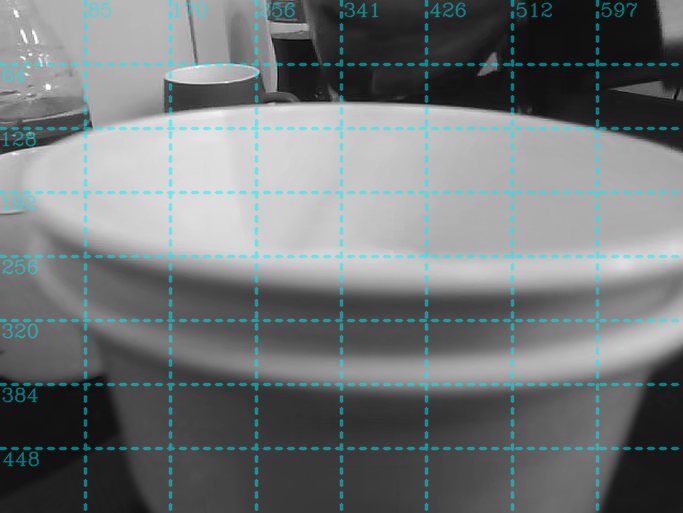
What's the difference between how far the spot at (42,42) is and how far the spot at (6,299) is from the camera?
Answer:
~13.0 cm
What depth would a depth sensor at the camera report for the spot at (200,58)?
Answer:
~60.4 cm
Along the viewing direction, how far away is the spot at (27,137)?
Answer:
~30.7 cm
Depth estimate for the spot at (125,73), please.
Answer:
~52.6 cm
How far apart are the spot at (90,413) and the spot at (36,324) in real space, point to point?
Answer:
~4.3 cm
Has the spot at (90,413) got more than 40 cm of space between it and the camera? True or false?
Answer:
False
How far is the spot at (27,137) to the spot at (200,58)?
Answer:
~33.3 cm
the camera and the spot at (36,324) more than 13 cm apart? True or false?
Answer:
True
